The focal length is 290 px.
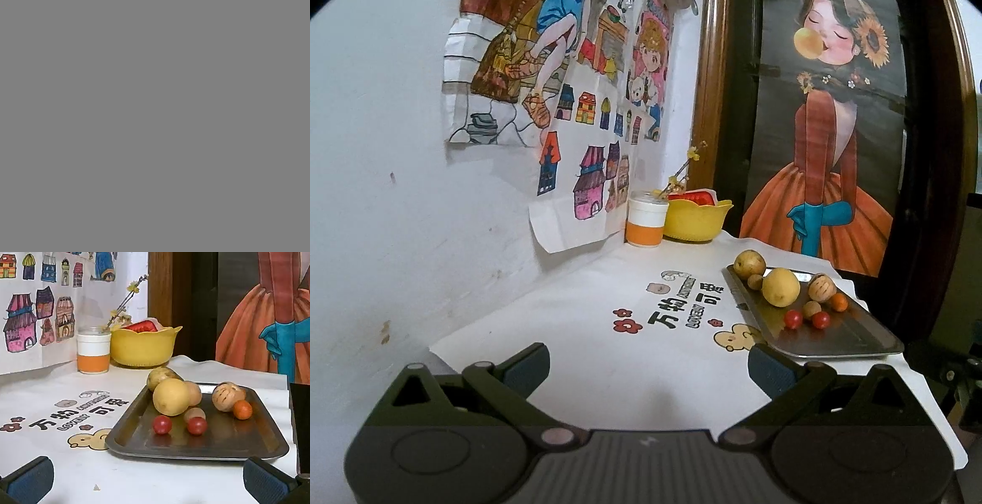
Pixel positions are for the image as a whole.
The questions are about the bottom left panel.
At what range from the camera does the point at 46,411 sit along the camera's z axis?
43.9 centimetres

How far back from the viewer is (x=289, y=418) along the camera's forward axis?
43.1 centimetres

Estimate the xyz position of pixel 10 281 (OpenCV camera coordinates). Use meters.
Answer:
(-0.265, -0.180, 0.476)

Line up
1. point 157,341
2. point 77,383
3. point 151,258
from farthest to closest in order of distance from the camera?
point 151,258, point 157,341, point 77,383

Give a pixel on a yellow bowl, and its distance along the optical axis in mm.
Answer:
(145, 349), 722 mm

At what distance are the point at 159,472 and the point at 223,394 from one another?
0.649 feet

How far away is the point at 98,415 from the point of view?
0.432 metres

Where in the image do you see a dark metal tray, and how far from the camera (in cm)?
[258, 443], 33.5 cm

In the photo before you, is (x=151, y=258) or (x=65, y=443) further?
(x=151, y=258)

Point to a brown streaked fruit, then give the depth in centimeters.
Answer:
[227,396], 43.4 centimeters

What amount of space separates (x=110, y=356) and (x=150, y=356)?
0.111 metres

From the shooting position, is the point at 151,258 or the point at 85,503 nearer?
the point at 85,503

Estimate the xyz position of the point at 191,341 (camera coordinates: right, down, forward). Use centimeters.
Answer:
(13.6, -13.9, 109.8)

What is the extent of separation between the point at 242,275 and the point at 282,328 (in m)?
0.235

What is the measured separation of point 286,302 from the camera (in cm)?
95.0

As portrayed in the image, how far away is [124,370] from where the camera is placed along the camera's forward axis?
0.742 m

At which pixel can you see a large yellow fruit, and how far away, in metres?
(170, 397), 0.420 metres

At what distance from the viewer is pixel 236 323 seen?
1030 millimetres

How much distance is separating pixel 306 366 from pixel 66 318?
0.826 m

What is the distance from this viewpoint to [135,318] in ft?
3.051

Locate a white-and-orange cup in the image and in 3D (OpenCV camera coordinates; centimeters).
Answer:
[93, 352], at (-14.2, -6.1, 67.5)

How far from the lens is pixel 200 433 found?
366 millimetres

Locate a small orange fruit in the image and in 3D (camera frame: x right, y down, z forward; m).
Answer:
(243, 409), at (0.128, 0.045, 0.412)
